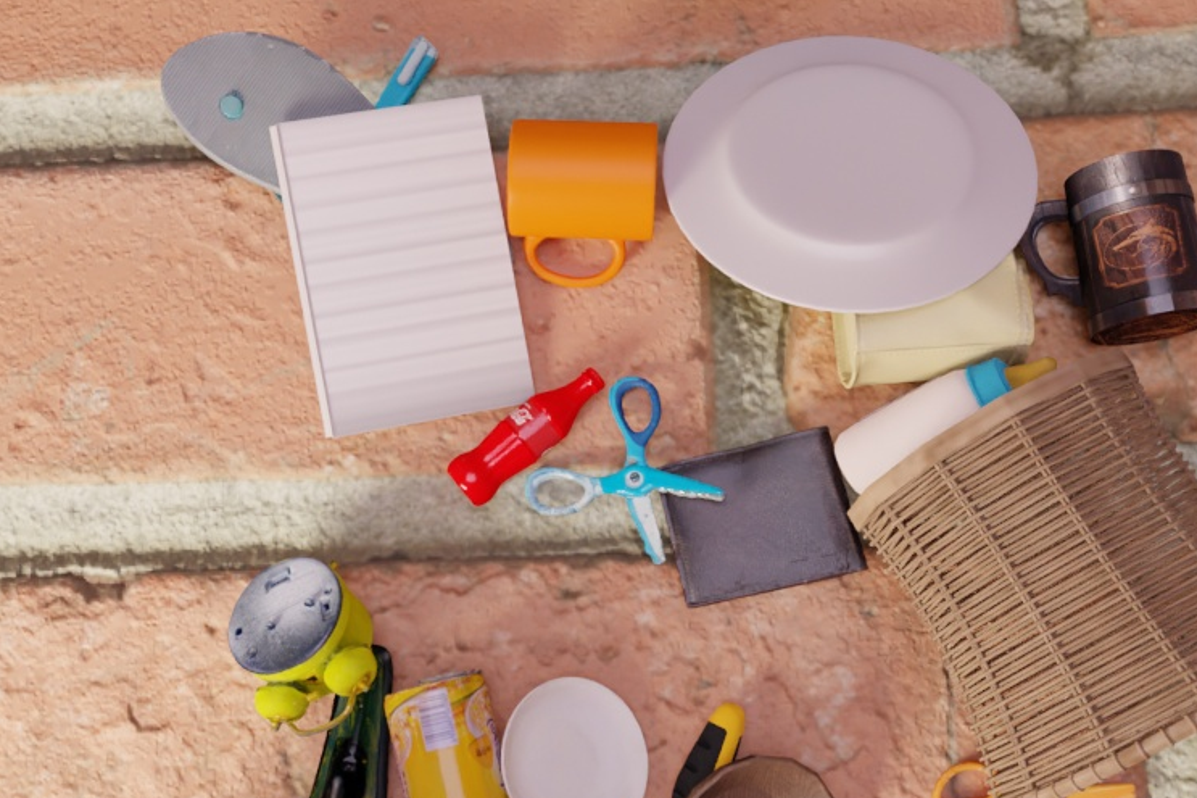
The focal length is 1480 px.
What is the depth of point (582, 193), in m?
0.958
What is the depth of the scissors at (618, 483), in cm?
97.5
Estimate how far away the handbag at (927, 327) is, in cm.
96.4
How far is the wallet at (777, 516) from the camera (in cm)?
96.8
